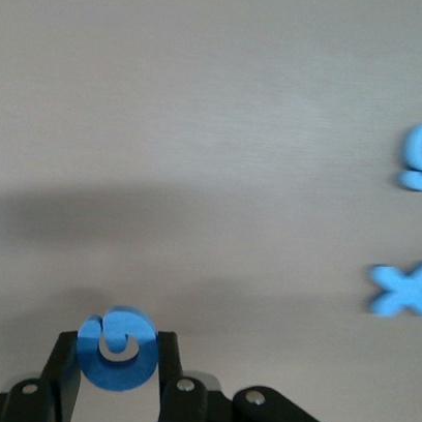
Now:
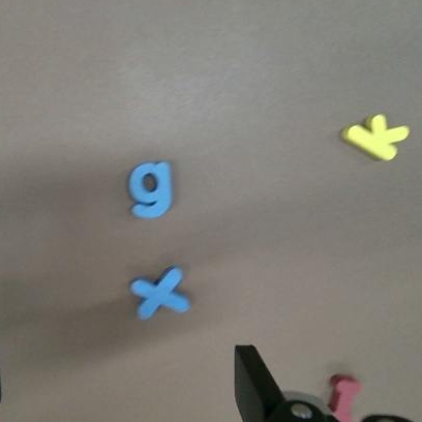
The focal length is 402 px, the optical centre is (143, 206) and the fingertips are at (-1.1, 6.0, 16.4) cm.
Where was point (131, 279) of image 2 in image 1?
[378, 264]
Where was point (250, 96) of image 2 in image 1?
out of view
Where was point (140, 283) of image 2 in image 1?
[388, 271]
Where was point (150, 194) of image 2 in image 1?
out of view
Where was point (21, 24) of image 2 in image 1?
out of view
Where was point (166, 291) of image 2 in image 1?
[419, 288]
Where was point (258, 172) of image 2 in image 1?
out of view
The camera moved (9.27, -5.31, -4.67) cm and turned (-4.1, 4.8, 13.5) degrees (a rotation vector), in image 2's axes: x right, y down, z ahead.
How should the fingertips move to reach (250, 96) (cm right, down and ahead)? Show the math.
Same point in image 1: out of view, so can't triangulate
Depth ≈ 23.6 cm
Right of the camera = (x - centre x) × depth / focal length = (250 - 143) × 23.6 / 402 = 6.3 cm
Down from the camera = (y - centre y) × depth / focal length = (96 - 206) × 23.6 / 402 = -6.5 cm
From the fingertips = (right, down, depth) - fingertips = (6.3, -6.5, 23.6) - (-1.1, 6.0, 16.4) = (7.4, -12.5, 7.2) cm
Between the fingers? no
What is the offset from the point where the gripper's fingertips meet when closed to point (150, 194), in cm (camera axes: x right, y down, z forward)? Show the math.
Same point in image 1: out of view, so can't triangulate
Depth ≈ 23.7 cm
Right of the camera = (x - centre x) × depth / focal length = (150 - 143) × 23.7 / 402 = 0.4 cm
Down from the camera = (y - centre y) × depth / focal length = (194 - 206) × 23.7 / 402 = -0.7 cm
From the fingertips = (right, down, depth) - fingertips = (0.4, -0.7, 23.7) - (-1.1, 6.0, 16.4) = (1.5, -6.7, 7.3) cm
Between the fingers? no
